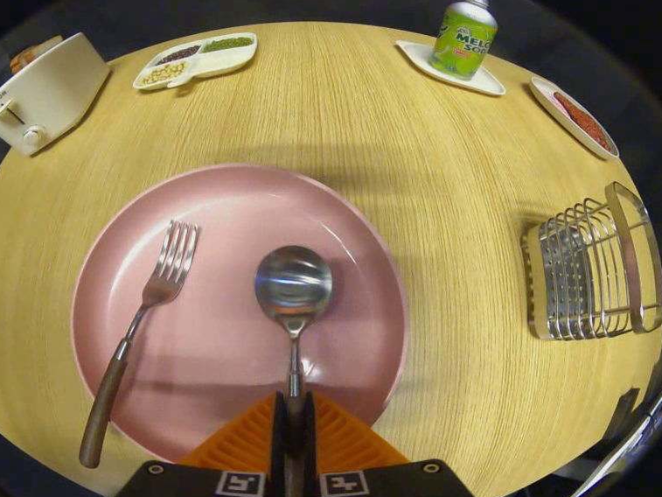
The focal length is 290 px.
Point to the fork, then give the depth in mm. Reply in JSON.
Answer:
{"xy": [163, 287], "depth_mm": 163}

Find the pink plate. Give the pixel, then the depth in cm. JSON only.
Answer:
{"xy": [219, 200], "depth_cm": 18.7}

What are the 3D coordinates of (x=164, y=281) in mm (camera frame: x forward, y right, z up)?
(166, -109, -22)

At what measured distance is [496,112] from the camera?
265 millimetres

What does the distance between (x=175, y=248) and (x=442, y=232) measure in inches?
7.60

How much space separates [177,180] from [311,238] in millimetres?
102

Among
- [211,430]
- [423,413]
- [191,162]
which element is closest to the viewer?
[211,430]

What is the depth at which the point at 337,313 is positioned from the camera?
0.168 meters

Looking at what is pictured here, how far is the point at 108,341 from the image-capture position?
143 mm

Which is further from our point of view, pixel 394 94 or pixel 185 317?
pixel 394 94

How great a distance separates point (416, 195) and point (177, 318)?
7.93 inches

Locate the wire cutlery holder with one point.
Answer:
(591, 275)

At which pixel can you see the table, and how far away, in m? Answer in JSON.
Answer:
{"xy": [342, 95], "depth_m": 0.250}

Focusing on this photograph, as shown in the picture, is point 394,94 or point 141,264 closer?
point 141,264

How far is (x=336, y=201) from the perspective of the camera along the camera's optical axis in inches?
6.81

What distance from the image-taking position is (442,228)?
207 mm

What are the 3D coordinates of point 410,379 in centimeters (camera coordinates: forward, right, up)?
(16.8, 5.6, -9.7)

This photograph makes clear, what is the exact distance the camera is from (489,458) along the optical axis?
14.3cm

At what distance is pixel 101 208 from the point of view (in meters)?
0.195

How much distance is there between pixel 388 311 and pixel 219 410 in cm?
12.9

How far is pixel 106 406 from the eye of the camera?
0.340ft
